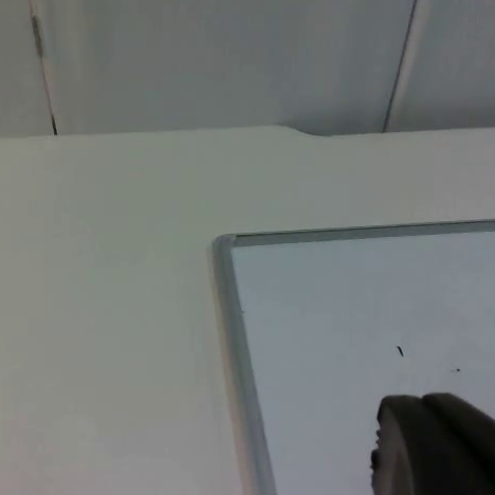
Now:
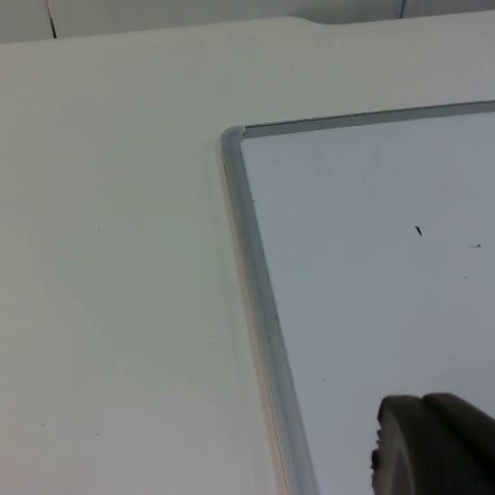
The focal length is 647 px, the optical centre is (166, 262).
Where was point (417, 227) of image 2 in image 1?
[398, 347]
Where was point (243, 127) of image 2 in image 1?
[234, 235]
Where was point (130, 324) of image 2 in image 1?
[117, 436]
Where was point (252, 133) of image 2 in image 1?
[243, 242]
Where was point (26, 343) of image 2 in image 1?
[13, 453]
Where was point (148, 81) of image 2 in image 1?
[144, 183]
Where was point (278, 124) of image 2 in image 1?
[268, 233]
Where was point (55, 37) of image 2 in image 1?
[55, 134]
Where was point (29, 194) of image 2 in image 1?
[23, 293]
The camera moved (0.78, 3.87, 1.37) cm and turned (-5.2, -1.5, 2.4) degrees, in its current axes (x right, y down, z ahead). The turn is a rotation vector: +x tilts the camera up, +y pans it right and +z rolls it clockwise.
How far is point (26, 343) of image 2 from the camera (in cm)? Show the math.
Same point in image 1: (13, 453)
Lens distortion: small
Corrected for the turn = (13, 453) rotated by (5.2, 1.5, -2.4) degrees = (41, 395)
Shift in y = 395 - 343 = 52 px
Pixels from centre = 395 - 262 = 133 px
Depth = (focal length * move down - pixels from centre * move ahead) / shift = (647 * 3.87 - 133 * 1.37) / 52 = (2503.89 - 182.21) / 52 = 2321.68 / 52 = 44.6 cm
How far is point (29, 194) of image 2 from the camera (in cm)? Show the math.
Same point in image 1: (23, 293)
Lens distortion: small
Corrected for the turn = (23, 293) rotated by (5.2, 1.5, -2.4) degrees = (41, 240)
Shift in y = 240 - 194 = 46 px
Pixels from centre = 240 - 262 = -22 px
Depth = (focal length * move down - pixels from centre * move ahead) / shift = (647 * 3.87 - (-22) * 1.37) / 46 = (2503.89 - (-30.14)) / 46 = 2534.03 / 46 = 55.1 cm
